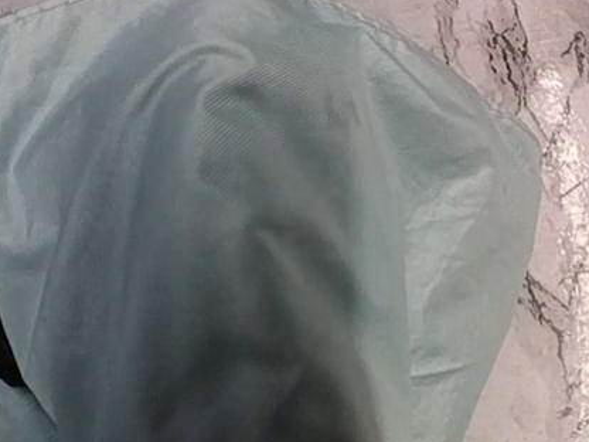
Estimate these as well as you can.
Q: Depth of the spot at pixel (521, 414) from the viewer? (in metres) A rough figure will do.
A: 0.11m
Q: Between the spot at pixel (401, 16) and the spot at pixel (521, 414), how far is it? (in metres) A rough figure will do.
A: 0.12m
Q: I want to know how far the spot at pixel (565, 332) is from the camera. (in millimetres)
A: 108mm
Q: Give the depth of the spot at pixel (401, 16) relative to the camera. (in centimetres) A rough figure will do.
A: 14cm
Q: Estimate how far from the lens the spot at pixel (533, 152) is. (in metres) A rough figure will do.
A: 0.12m
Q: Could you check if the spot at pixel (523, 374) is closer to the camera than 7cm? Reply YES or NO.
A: NO
